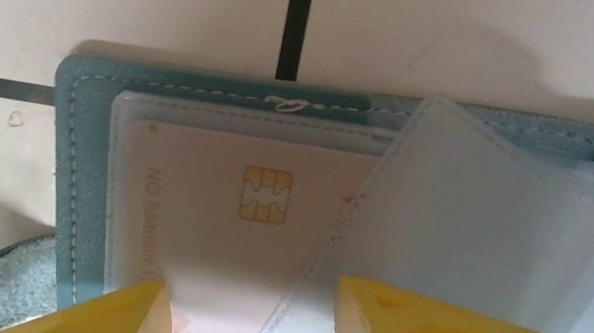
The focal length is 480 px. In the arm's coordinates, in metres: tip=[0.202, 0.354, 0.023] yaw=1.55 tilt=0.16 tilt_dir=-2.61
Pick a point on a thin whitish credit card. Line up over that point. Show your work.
Thin whitish credit card: at (224, 214)
Where the gripper would land: (254, 290)
Error right in the image ≈ -0.005 m
Error up in the image ≈ 0.018 m
Image right, in the arm's axes = (cos(yaw), sin(yaw)) = (cos(1.55), sin(1.55)) = (0.021, 1.000)
Image up, in the arm's axes = (-sin(yaw), cos(yaw)) = (-1.000, 0.021)
Move = error right · image right + error up · image up = -0.005 · (0.021, 1.000) + 0.018 · (-1.000, 0.021) = (-0.018, -0.005) m
Goal = tip + move = (0.202, 0.354) + (-0.018, -0.005) = (0.184, 0.349) m
Length of the move = √((-0.018)² + (-0.005)²) = 0.019 m
Lined up before moving (within 0.02 m)? 0.019 < 0.02, so yes
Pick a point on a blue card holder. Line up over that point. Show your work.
Blue card holder: at (90, 82)
Where the gripper would land: (254, 290)
Error right in the image ≈ -0.031 m
Error up in the image ≈ 0.043 m
Image right, in the arm's axes = (cos(yaw), sin(yaw)) = (cos(1.55), sin(1.55)) = (0.021, 1.000)
Image up, in the arm's axes = (-sin(yaw), cos(yaw)) = (-1.000, 0.021)
Move = error right · image right + error up · image up = -0.031 · (0.021, 1.000) + 0.043 · (-1.000, 0.021) = (-0.044, -0.030) m
Goal = tip + move = (0.202, 0.354) + (-0.044, -0.030) = (0.158, 0.324) m
Length of the move = √((-0.044)² + (-0.030)²) = 0.053 m
Lined up before moving (within 0.02 m)? 0.053 ≥ 0.02, so no
